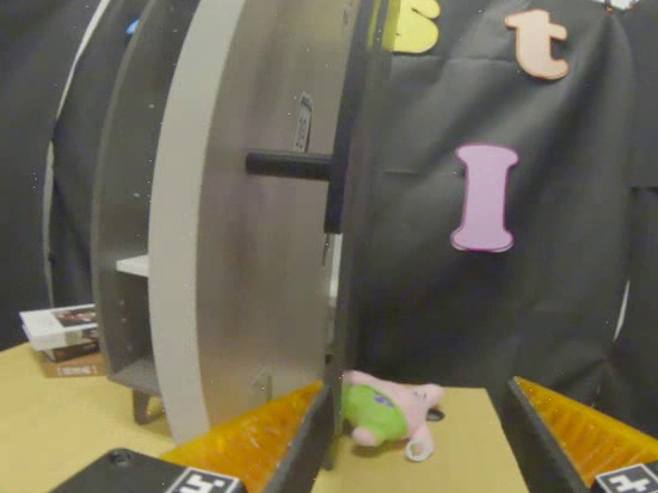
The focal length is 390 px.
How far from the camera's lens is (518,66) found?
2.549 feet

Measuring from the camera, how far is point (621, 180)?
28.09 inches

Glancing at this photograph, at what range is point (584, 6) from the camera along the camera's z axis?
0.686 m

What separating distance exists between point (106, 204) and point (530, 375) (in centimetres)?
103.1

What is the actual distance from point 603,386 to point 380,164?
889 millimetres

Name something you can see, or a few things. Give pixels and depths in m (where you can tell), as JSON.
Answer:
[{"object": "cabinet door", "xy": [237, 197]}, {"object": "plush toy", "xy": [392, 414], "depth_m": 0.604}, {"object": "pale shelf", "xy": [134, 265], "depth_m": 0.551}]

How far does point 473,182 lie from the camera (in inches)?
33.17

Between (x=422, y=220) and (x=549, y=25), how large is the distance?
0.717 metres

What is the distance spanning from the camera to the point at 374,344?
0.954m

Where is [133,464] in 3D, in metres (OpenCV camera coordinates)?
(-0.058, 0.067, 0.077)

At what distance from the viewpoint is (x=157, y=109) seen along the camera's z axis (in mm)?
596

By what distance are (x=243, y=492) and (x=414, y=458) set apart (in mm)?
609

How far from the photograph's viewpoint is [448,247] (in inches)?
34.54

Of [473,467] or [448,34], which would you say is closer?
[473,467]

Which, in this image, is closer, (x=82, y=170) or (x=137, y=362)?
(x=137, y=362)

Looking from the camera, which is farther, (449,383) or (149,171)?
(449,383)

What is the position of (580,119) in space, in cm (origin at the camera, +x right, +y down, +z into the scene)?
(60.8, -36.5, 75.2)

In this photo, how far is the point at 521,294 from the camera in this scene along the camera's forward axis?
33.32 inches
